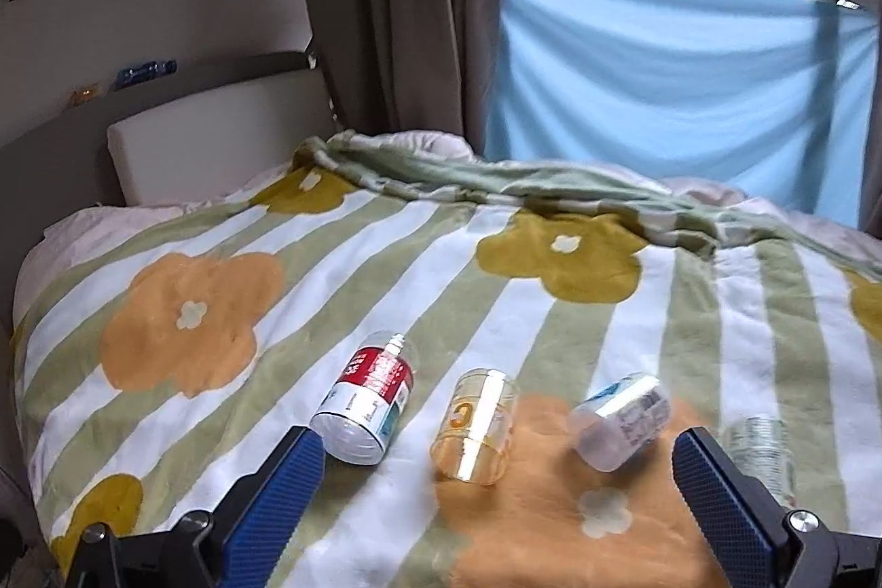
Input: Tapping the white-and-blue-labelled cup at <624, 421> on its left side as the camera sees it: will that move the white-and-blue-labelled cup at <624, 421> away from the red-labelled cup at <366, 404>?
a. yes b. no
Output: a
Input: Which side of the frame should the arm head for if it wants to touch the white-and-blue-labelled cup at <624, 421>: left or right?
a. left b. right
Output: b
